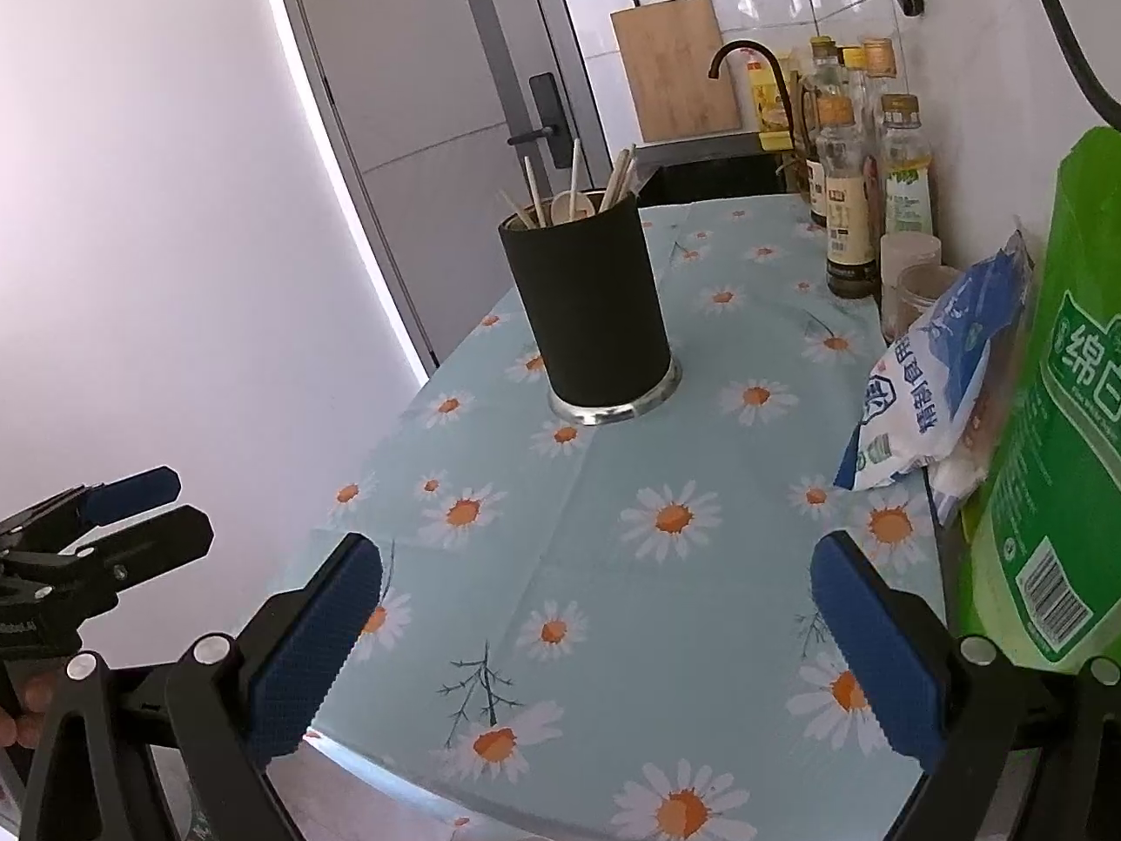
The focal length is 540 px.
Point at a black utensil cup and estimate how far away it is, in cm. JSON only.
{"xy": [587, 283], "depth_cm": 37.3}
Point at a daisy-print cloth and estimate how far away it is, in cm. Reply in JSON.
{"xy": [596, 656], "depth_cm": 25.8}
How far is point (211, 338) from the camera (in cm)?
122.4
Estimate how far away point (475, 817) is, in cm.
19.5
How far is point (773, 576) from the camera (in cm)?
27.0
